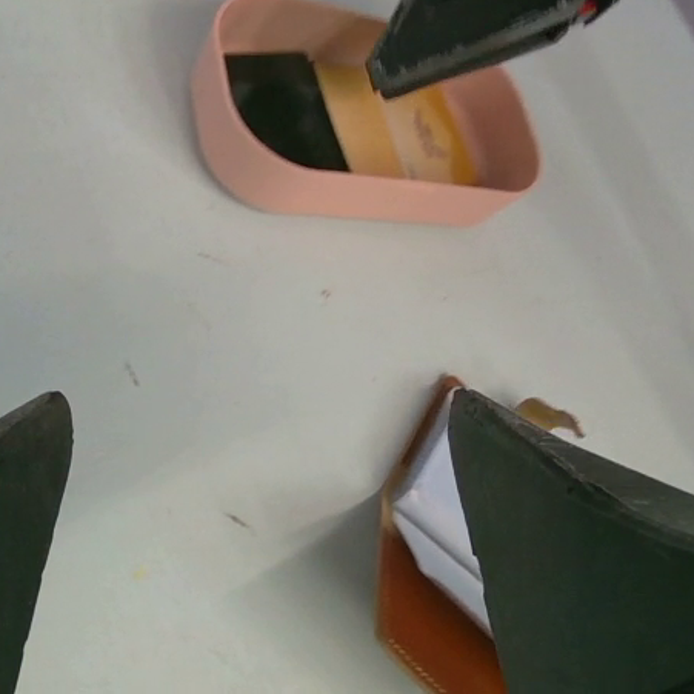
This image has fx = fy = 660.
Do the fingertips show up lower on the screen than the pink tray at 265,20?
Yes
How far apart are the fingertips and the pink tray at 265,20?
Approx. 24.3 cm
